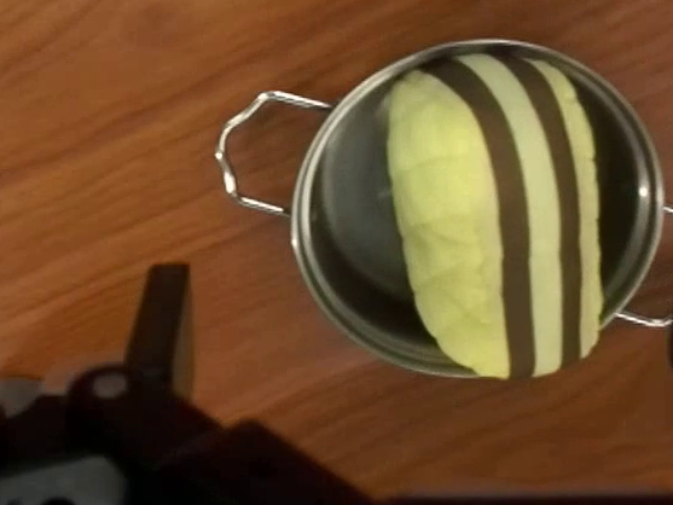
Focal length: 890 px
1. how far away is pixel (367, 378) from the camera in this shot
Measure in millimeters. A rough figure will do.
roughly 308 mm
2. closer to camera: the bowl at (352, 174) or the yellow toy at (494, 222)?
the yellow toy
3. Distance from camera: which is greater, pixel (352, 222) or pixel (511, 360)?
pixel (352, 222)
